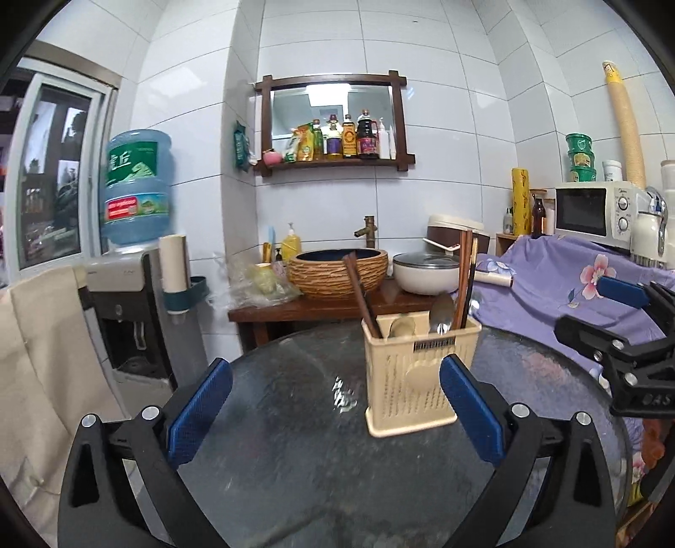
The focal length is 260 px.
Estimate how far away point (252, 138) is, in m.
1.089
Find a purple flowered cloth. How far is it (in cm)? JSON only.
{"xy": [559, 271], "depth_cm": 74.4}
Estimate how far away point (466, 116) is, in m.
1.087
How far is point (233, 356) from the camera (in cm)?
96.4
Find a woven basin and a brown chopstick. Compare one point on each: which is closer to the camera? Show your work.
Woven basin: at (319, 272), depth ~ 86.2 cm
Brown chopstick: at (350, 259), depth ~ 32.7 cm
Comparison: 32.7 < 86.2
Closer: brown chopstick
